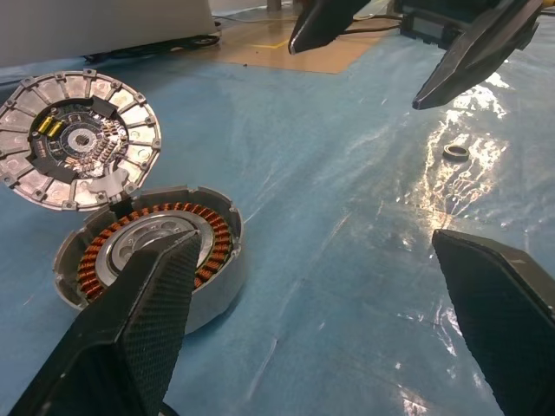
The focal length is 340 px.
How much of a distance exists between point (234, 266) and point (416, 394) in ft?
0.316

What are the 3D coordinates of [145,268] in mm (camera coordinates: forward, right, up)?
(73, -29, -12)

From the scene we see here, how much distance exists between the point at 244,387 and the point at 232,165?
0.617 feet

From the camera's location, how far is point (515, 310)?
6.7 centimetres

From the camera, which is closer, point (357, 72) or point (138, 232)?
point (138, 232)

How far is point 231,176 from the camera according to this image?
27.9cm

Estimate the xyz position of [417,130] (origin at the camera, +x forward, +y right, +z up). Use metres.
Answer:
(0.324, 0.135, 0.078)

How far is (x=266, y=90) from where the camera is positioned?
0.434 meters

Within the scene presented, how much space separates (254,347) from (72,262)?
10.4cm

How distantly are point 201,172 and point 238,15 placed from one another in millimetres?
800

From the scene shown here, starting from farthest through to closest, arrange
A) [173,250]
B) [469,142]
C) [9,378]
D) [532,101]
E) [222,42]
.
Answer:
[222,42] > [532,101] > [469,142] > [9,378] > [173,250]

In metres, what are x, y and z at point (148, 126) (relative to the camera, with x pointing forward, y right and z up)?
(0.220, -0.084, 0.056)

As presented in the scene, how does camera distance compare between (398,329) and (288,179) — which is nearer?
(398,329)

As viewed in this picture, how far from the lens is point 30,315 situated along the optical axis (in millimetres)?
184

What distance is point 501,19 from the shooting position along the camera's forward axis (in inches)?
5.35

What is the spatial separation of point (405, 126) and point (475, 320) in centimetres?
28.7

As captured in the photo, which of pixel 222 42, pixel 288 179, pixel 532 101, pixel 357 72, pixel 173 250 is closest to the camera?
pixel 173 250

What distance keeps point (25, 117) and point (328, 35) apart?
0.604 ft

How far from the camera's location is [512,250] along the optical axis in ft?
0.251

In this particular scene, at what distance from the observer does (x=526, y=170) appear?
0.262m

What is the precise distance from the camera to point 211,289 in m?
0.154

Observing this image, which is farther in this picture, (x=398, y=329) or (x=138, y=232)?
(x=138, y=232)

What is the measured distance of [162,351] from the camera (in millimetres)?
72
